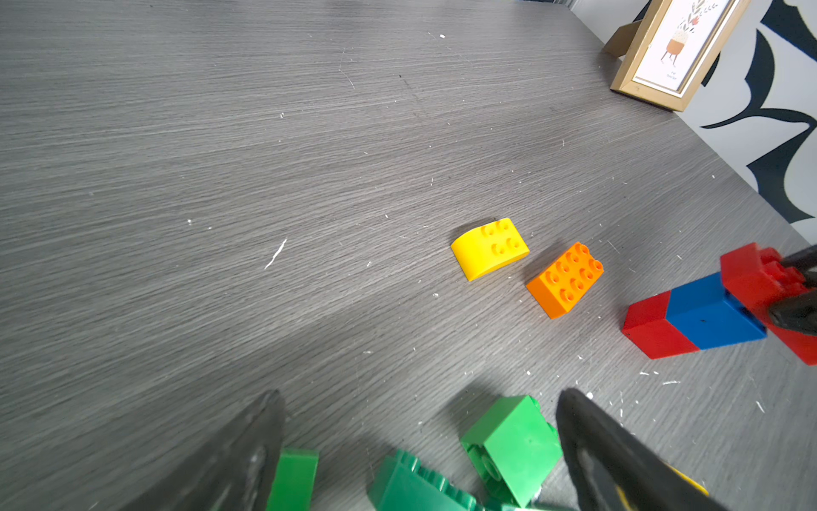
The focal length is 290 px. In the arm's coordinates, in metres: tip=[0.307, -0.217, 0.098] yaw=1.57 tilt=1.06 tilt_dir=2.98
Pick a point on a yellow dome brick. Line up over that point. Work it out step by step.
Yellow dome brick: pixel (488, 248)
Spot straight below the gripper: (374, 422)
Offset right in the image ≈ 0.076 m
Offset up in the image ≈ 0.109 m
Image right, in the arm's axes = (cos(yaw), sin(yaw)) = (cos(1.57), sin(1.57)) = (0.001, 1.000)
Image up, in the arm's axes = (-sin(yaw), cos(yaw)) = (-1.000, 0.001)
Move = offset right × image right + offset up × image up = 0.076 × (0.001, 1.000) + 0.109 × (-1.000, 0.001) = (-0.109, 0.076) m
Target = tip + move = (0.307, -0.217) + (-0.109, 0.076) = (0.198, -0.141) m
Distance to move = √((-0.109)² + 0.076²) = 0.133 m
Lined up before the move (within 0.02 m)? 0.133 ≥ 0.02, so no
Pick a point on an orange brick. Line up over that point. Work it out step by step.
Orange brick: pixel (565, 279)
Spot straight below the gripper: (374, 422)
Offset right in the image ≈ 0.140 m
Offset up in the image ≈ 0.092 m
Image right, in the arm's axes = (cos(yaw), sin(yaw)) = (cos(1.57), sin(1.57)) = (0.001, 1.000)
Image up, in the arm's axes = (-sin(yaw), cos(yaw)) = (-1.000, 0.001)
Move = offset right × image right + offset up × image up = 0.140 × (0.001, 1.000) + 0.092 × (-1.000, 0.001) = (-0.092, 0.140) m
Target = tip + move = (0.307, -0.217) + (-0.092, 0.140) = (0.215, -0.077) m
Distance to move = √((-0.092)² + 0.140²) = 0.168 m
Lined up before the move (within 0.02 m)? 0.168 ≥ 0.02, so no
